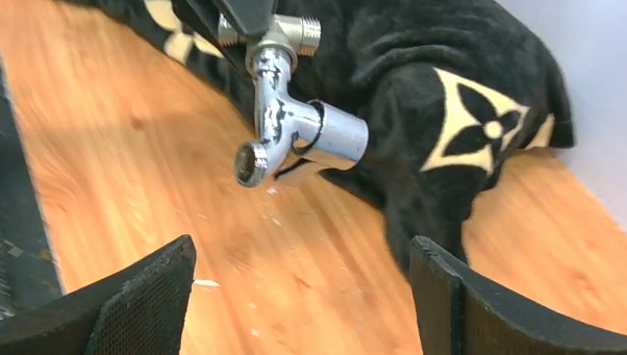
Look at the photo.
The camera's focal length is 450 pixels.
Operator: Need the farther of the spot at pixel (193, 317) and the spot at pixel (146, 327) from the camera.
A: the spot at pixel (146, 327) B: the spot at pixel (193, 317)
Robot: B
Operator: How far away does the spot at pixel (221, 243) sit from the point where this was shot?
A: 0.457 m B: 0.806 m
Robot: A
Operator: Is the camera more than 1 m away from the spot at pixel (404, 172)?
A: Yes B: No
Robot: B
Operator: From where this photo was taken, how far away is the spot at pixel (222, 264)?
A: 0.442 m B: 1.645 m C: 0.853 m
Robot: A
